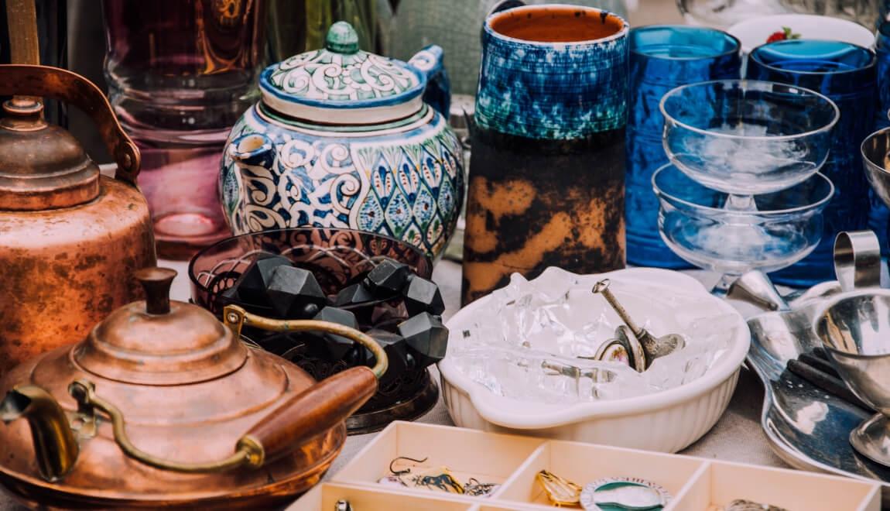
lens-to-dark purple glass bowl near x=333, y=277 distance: 1.22 meters
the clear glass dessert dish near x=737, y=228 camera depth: 1.28 meters
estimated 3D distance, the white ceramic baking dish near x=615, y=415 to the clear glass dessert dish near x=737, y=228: 0.26 meters
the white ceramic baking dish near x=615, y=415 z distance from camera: 1.07 meters
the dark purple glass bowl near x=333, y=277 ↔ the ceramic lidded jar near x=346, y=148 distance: 0.08 meters
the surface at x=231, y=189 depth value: 1.26 meters
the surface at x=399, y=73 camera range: 1.26 meters
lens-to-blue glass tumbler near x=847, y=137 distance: 1.30 meters
